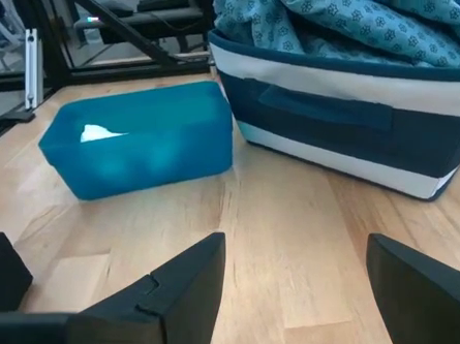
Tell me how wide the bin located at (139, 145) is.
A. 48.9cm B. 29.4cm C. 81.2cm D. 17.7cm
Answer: D
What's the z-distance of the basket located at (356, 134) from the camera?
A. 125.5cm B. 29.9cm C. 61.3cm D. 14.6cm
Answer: B
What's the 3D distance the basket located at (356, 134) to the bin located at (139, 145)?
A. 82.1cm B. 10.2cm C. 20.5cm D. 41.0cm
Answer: C
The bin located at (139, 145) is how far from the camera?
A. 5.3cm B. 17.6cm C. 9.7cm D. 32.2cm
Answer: D
